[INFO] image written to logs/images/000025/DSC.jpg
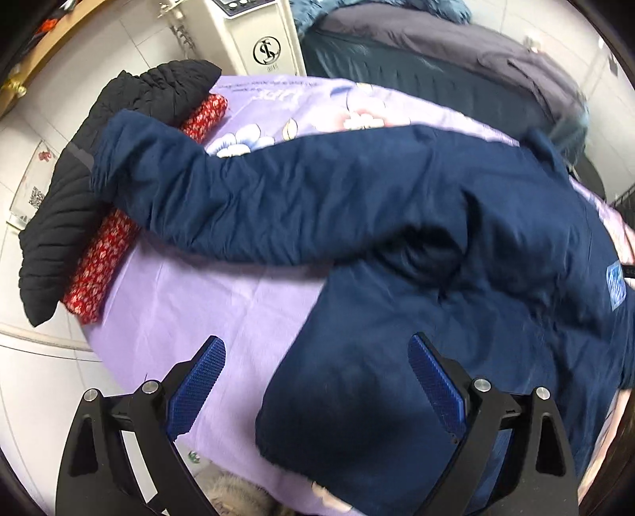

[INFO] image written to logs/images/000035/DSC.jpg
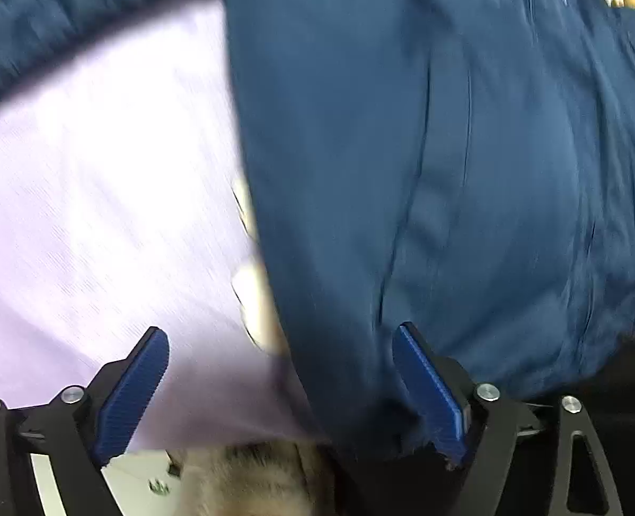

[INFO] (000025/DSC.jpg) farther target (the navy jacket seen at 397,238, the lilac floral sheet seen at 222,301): The lilac floral sheet
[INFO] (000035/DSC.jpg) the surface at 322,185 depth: 15.1 cm
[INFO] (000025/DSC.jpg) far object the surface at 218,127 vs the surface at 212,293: The surface at 218,127
